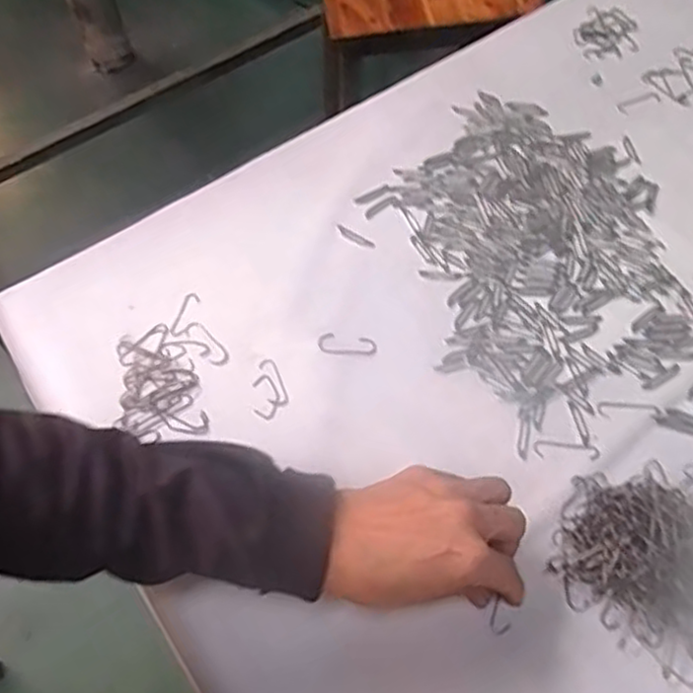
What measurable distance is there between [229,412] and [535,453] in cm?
20.9

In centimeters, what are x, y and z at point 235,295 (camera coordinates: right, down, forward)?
(-8.5, -3.9, 55.1)

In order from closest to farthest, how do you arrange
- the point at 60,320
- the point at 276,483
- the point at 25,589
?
the point at 276,483
the point at 60,320
the point at 25,589

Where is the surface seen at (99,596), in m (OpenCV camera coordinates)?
(-0.438, 0.443, 1.271)

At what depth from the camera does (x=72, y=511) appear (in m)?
0.33

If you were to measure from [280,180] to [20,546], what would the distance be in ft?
1.22

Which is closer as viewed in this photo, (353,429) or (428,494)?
(428,494)

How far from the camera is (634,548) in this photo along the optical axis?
0.40 m

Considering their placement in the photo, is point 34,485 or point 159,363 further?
point 159,363

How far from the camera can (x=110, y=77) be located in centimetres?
193.8

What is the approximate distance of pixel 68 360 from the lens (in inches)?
20.35

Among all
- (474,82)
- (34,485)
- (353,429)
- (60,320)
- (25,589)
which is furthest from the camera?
(25,589)

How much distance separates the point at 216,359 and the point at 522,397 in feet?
0.72

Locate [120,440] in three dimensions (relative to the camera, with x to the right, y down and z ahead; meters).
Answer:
(-0.114, 0.048, 0.363)

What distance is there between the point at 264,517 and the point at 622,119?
1.632ft

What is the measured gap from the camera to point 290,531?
13.92 inches

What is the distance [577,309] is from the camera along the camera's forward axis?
0.54m

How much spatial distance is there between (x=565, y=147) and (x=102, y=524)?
0.49 metres

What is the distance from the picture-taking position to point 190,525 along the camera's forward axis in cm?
34.8

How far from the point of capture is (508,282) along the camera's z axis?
550 mm

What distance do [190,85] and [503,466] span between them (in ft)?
4.03

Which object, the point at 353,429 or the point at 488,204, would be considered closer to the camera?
the point at 353,429

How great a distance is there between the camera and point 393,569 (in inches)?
13.98
